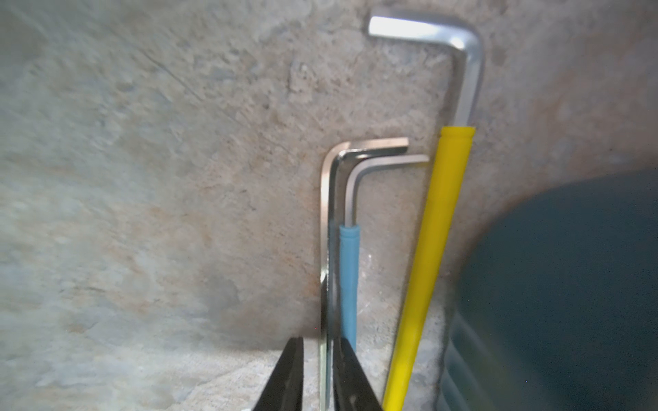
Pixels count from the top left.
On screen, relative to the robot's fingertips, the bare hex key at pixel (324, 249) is higher.
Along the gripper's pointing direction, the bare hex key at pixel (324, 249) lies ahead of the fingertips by 6 mm.
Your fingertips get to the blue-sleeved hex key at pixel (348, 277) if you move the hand 9 mm right, 29 mm up and 3 mm forward.
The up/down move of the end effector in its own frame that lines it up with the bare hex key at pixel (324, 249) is 39 mm up.
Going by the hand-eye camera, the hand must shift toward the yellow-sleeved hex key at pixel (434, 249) up.
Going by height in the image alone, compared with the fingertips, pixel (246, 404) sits lower.
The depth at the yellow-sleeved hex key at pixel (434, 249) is 81 mm.
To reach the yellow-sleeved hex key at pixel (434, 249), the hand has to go right.
